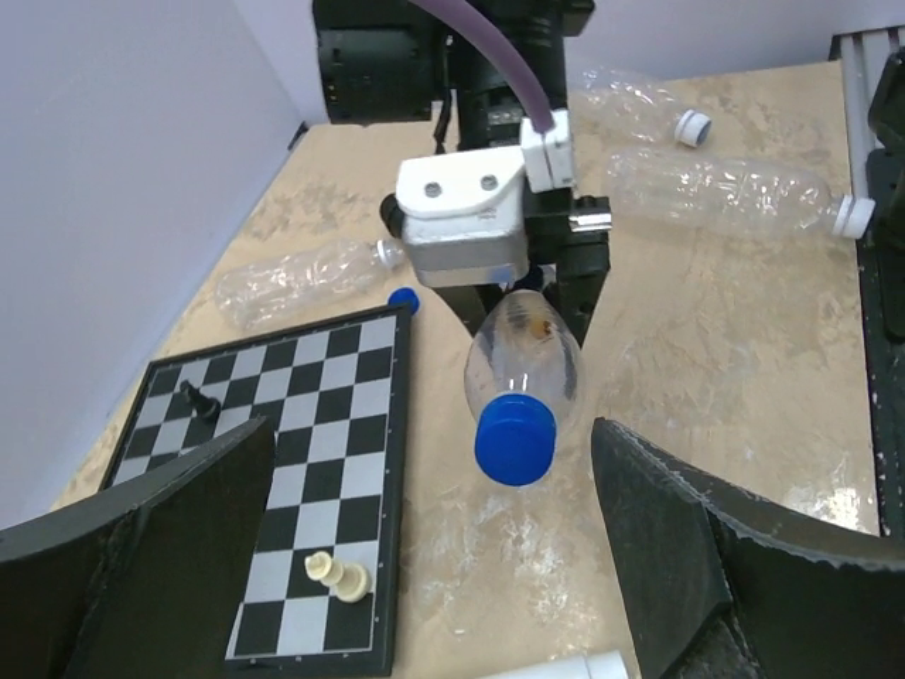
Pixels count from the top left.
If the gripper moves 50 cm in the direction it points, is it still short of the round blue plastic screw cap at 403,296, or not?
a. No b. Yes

a. No

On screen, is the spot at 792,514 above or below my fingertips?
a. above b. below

b. below

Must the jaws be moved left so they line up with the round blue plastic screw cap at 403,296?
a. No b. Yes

b. Yes

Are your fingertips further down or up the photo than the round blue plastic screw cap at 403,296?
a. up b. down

b. down

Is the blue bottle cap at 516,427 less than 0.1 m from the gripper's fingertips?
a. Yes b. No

a. Yes

